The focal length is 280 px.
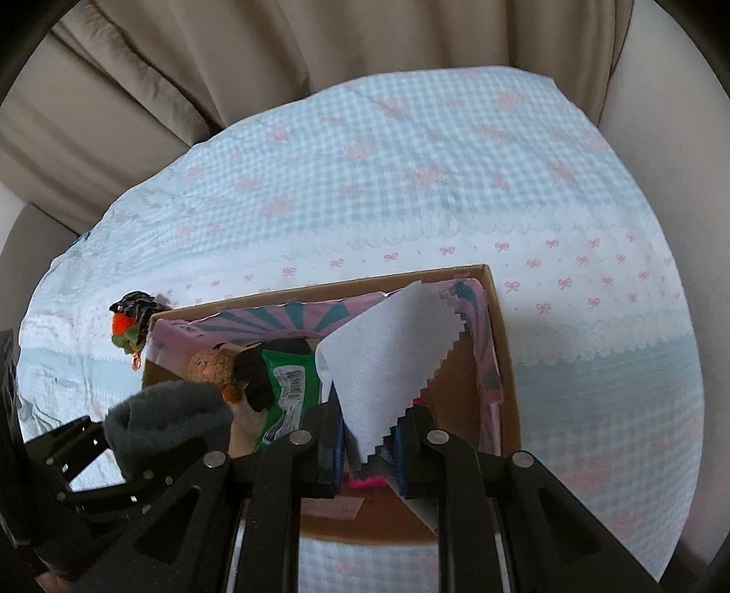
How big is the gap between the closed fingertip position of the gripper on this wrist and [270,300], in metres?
0.108

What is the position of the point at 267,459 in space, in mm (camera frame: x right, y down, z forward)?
(-27, 40, 65)

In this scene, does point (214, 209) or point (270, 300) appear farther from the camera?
point (214, 209)

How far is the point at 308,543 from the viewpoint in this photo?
0.206 meters

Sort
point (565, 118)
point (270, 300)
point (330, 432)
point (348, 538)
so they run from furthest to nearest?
point (565, 118), point (270, 300), point (348, 538), point (330, 432)

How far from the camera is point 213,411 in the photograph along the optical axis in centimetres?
15.4

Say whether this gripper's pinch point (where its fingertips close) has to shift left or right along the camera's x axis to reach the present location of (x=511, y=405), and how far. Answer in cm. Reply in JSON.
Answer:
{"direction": "right", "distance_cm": 7.6}

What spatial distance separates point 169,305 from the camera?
362mm

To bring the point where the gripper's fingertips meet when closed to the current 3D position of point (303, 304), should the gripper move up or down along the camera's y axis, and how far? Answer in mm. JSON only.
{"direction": "up", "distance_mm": 42}

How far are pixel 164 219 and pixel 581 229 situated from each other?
715 millimetres

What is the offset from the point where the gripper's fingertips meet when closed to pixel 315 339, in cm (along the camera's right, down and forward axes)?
(-4.7, -1.1, 12.7)

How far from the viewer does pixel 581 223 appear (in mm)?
237

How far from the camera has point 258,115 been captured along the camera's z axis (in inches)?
17.21

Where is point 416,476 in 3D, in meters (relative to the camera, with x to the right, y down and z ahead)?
(0.014, 0.043, 0.064)

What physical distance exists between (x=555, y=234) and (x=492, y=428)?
0.227 metres

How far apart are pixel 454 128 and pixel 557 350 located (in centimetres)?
32.3

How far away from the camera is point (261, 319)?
8.73 inches

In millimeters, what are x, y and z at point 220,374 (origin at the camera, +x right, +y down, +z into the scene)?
(-140, 60, 238)

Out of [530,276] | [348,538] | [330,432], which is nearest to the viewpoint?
[330,432]

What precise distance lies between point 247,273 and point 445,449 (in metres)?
0.326

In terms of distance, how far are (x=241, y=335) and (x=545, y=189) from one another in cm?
38.2

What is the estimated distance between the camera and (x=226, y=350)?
0.262m

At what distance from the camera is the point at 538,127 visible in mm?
290

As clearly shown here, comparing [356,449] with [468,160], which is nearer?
[356,449]

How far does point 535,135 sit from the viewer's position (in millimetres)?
288

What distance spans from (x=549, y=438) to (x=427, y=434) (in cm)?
19.5

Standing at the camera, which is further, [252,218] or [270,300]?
[252,218]
